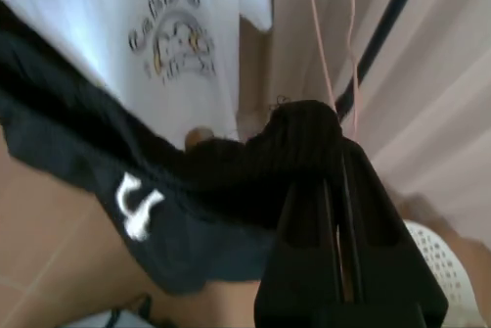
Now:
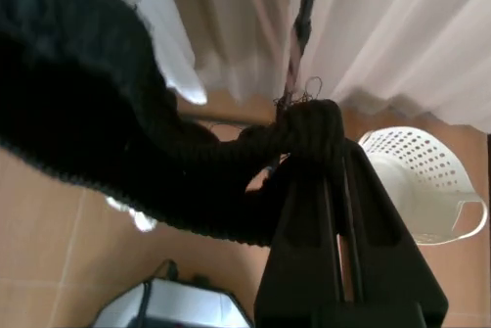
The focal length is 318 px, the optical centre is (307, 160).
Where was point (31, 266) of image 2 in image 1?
[10, 262]
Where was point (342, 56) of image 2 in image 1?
[372, 142]
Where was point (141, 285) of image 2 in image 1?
[108, 313]
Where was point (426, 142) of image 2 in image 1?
[436, 246]
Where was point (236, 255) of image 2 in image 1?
[212, 308]
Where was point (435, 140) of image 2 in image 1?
[445, 246]
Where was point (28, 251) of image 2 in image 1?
[15, 245]
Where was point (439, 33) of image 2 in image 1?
[467, 144]
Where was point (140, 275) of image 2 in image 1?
[108, 304]
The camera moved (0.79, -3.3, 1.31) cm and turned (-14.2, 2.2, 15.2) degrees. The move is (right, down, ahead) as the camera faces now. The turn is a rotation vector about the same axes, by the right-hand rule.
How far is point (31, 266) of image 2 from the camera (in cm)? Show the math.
In image 1: (10, 262)
Lens distortion: too large to triangulate
Depth ≈ 107.3 cm
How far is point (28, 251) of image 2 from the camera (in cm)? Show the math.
In image 1: (15, 245)
Lens distortion: too large to triangulate
Depth ≈ 108.2 cm
